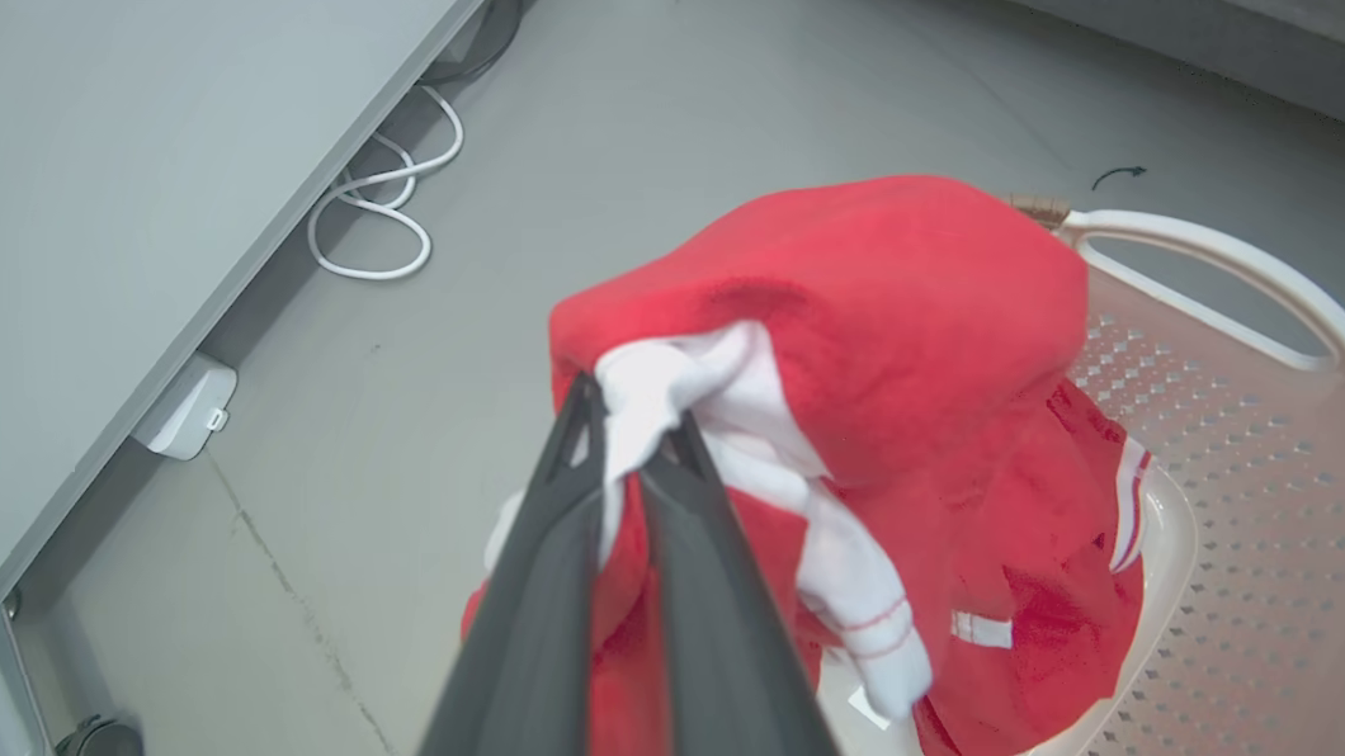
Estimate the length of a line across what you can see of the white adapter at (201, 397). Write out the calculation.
True span ≈ 9.5 cm
Edges: (158, 453), (226, 366)
Apparent span = √((226 − 158)² + (453 − 366)²) = 110 px
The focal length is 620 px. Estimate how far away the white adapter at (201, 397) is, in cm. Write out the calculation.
Distance from the camera = focal length × true span ÷ apparent span = 620 × 9.5 ÷ 110 = 53.5 cm
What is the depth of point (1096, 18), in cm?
37.9
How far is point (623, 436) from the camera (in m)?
0.08
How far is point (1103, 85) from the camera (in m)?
0.43
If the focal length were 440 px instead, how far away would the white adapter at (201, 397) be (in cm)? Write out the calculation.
Distance from the camera = focal length × true span ÷ apparent span = 440 × 9.5 ÷ 110 = 38.0 cm
